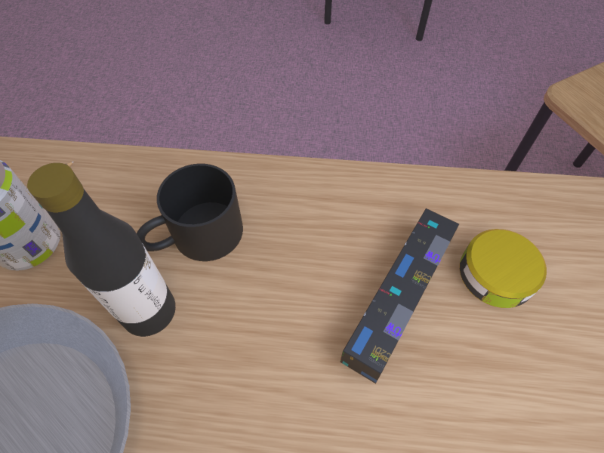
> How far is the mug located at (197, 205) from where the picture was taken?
roughly 57.4 cm
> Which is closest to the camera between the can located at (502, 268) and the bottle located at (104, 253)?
the bottle
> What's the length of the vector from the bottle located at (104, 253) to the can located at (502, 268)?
roughly 39.2 cm
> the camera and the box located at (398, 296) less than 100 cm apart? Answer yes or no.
yes
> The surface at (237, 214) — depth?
roughly 51.6 cm
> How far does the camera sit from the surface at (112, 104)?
roughly 165.1 cm
